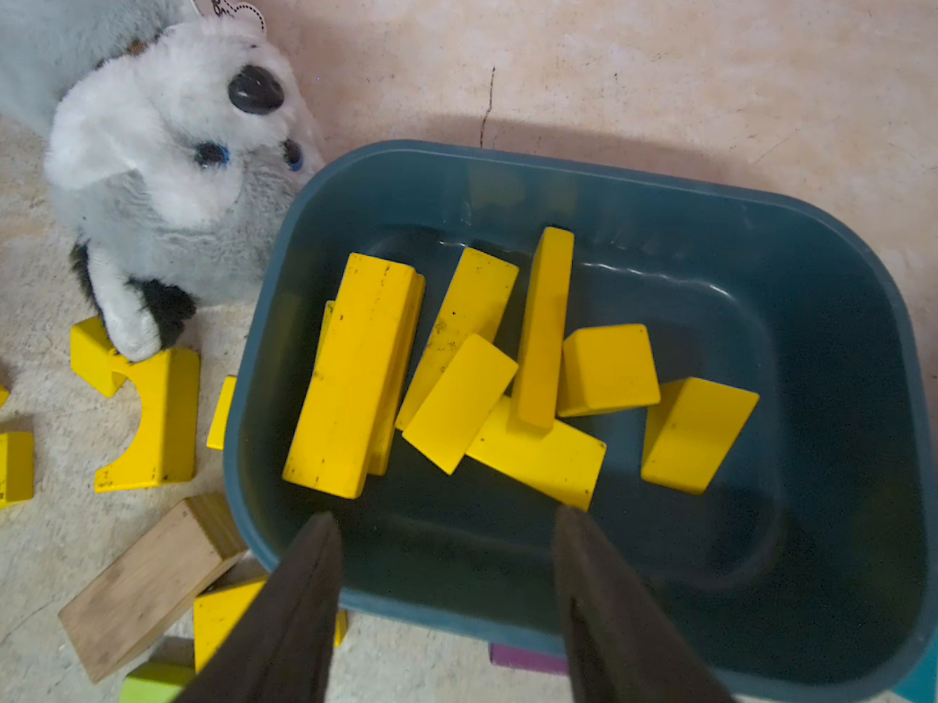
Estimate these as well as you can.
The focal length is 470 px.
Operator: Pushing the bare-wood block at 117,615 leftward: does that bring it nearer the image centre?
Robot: No
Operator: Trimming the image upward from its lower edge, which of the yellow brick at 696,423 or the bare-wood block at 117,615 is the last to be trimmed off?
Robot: The yellow brick
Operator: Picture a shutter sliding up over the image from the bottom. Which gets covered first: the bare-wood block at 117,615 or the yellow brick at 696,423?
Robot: The bare-wood block
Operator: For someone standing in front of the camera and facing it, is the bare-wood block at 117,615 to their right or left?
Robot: Right
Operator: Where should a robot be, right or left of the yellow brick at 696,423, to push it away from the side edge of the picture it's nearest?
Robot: Right
